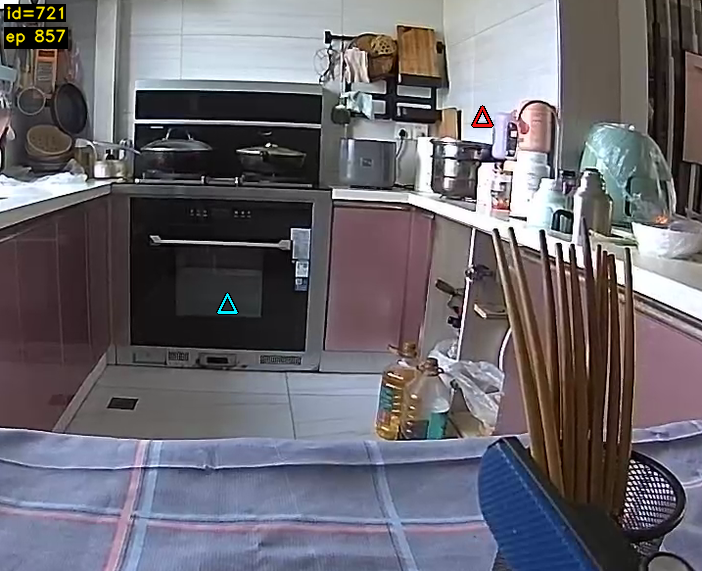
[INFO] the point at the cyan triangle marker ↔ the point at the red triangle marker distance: 1.36 m
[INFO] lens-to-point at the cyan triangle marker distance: 2.48 m
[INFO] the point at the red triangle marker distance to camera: 2.52 m
